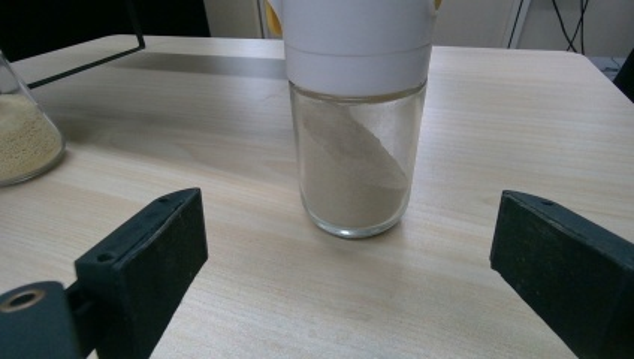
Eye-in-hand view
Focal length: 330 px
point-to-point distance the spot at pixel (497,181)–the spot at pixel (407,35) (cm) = 15
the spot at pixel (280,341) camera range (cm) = 14
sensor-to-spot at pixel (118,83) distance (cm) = 45
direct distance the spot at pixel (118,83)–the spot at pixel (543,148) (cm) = 51
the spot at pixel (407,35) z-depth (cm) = 12
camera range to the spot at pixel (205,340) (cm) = 14
